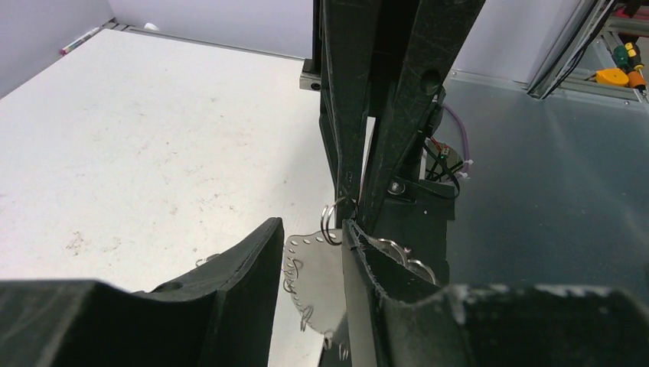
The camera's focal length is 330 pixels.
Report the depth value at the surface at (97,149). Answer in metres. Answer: 0.544 metres
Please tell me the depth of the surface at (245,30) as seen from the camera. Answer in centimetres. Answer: 78.8 centimetres
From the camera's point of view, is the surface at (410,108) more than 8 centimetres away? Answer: Yep
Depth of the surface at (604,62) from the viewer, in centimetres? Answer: 80.5 centimetres
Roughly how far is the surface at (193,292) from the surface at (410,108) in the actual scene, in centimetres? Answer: 11.0 centimetres
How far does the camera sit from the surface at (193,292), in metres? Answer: 0.067 metres
